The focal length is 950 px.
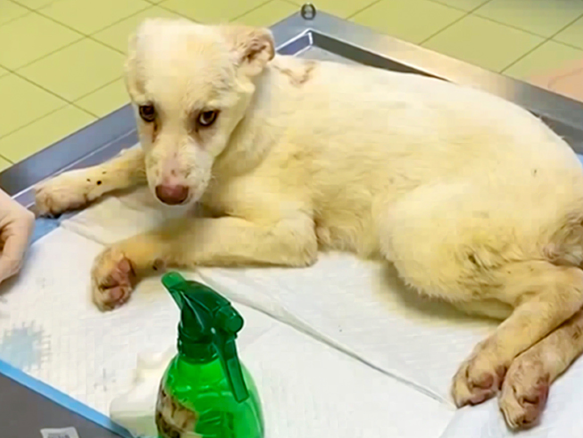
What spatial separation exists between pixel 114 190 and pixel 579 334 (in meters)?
0.65

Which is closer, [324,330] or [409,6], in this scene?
[324,330]

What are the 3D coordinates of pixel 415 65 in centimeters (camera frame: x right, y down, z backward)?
(20, -25, -155)

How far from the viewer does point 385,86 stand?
48.1 inches

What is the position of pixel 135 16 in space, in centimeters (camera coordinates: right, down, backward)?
(-41, -53, -252)

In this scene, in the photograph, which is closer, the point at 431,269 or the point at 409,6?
the point at 431,269

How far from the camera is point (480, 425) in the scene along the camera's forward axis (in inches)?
38.3

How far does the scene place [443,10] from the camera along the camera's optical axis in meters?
2.53

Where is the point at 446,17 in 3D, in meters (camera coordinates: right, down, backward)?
(0.40, -0.53, -2.50)

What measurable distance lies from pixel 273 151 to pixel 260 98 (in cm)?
7

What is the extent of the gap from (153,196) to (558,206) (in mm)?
537

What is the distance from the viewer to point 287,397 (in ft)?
3.40

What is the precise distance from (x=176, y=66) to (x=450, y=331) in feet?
1.44

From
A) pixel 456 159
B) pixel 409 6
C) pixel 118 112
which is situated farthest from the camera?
pixel 409 6

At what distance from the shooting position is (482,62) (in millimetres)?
2271

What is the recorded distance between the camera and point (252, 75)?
1154mm

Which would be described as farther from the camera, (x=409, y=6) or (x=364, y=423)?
(x=409, y=6)

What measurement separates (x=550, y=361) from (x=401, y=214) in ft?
0.79

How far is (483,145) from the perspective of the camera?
1.15 meters

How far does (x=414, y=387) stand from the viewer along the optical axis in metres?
1.05

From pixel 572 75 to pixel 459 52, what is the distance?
0.31 m

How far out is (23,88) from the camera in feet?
7.22

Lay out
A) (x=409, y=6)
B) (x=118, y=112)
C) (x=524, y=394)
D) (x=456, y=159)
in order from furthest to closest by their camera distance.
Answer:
(x=409, y=6)
(x=118, y=112)
(x=456, y=159)
(x=524, y=394)
